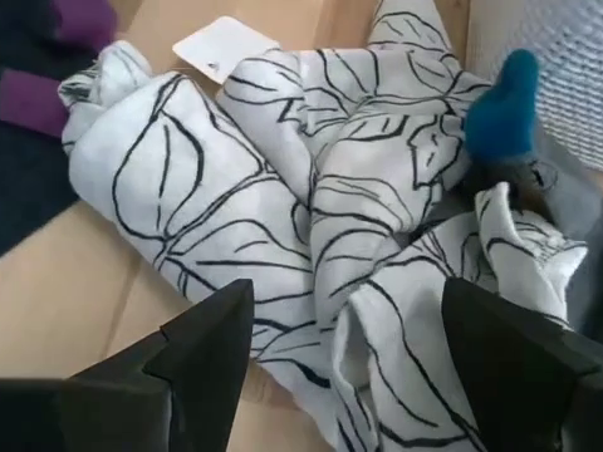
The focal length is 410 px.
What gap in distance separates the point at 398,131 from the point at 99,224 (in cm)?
12.0

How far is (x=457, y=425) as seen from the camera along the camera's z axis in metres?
0.098

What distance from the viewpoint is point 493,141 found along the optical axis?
0.422ft

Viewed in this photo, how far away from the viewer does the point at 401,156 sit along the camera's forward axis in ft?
0.457

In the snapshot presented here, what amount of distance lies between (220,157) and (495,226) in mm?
89

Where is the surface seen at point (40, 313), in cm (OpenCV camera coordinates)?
(-9.3, 3.1, 14.5)

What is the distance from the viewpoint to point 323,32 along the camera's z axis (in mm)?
218

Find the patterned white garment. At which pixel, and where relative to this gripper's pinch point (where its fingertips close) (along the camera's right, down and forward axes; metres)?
(277,188), offset (-0.020, -0.032, 0.031)

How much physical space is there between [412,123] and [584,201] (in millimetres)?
63

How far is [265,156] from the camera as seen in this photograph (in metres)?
0.146

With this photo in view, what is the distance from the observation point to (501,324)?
7.7cm

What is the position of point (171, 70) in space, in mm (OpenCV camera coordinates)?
(-61, -73, 192)

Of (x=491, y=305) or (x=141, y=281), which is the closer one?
(x=491, y=305)

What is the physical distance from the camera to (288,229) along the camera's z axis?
5.36 inches

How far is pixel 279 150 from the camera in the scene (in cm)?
14.5

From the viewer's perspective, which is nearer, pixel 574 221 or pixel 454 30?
pixel 574 221

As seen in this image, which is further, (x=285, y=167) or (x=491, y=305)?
(x=285, y=167)

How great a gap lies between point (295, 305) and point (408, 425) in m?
0.047
